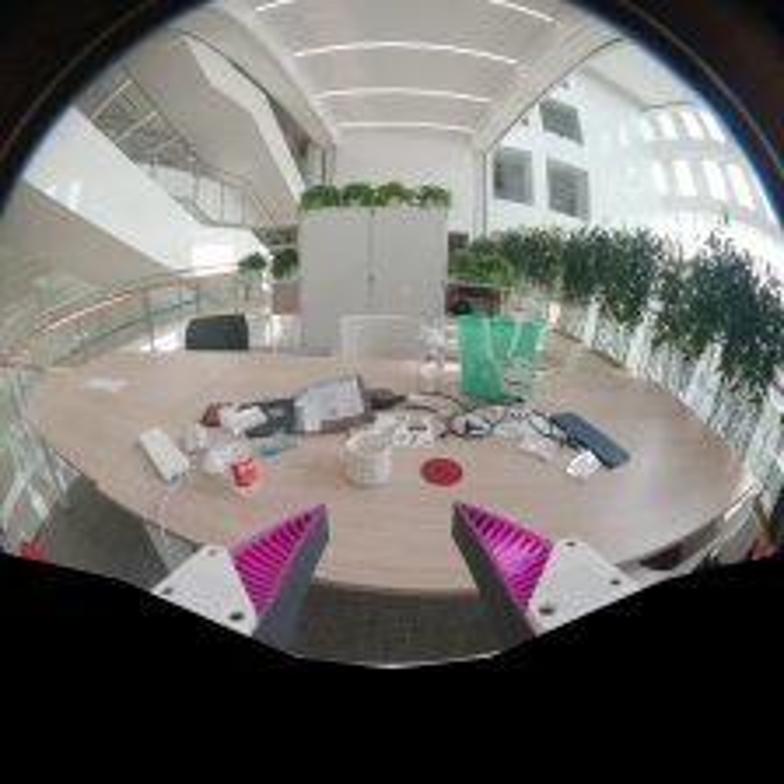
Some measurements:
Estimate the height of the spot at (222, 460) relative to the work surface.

2 centimetres

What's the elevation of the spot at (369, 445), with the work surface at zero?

5 centimetres

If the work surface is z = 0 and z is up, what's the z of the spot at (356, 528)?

0 centimetres

